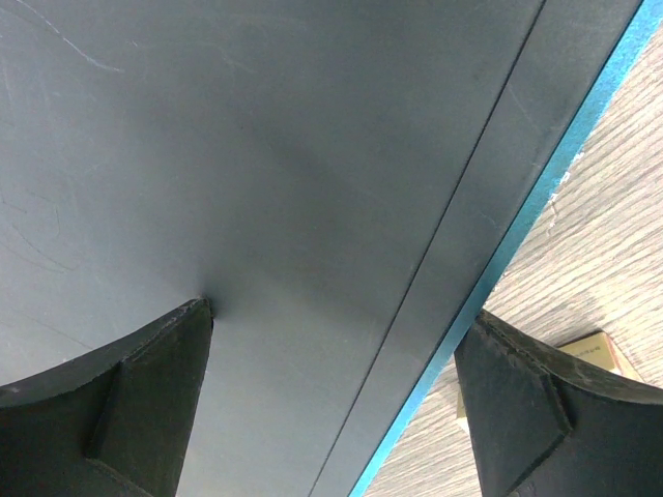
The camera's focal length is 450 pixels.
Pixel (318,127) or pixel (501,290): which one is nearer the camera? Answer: pixel (318,127)
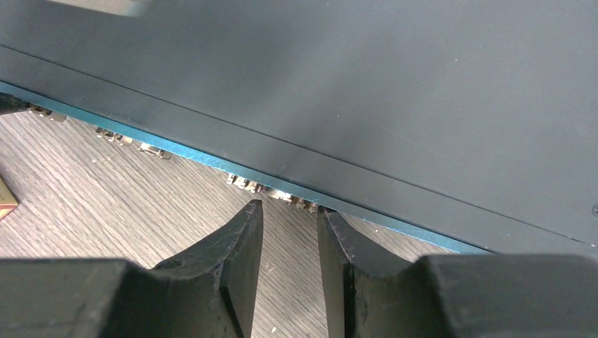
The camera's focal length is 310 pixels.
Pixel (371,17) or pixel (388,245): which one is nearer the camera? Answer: pixel (371,17)
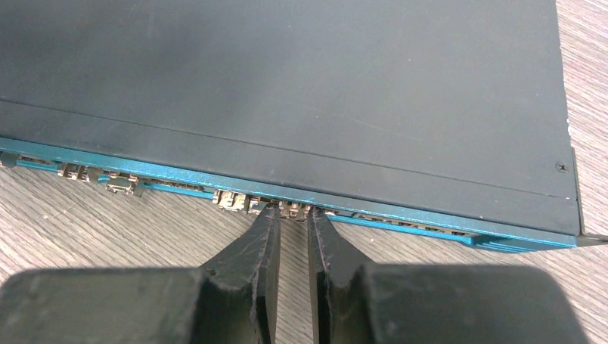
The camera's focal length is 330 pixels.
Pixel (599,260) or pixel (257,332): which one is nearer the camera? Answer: pixel (257,332)
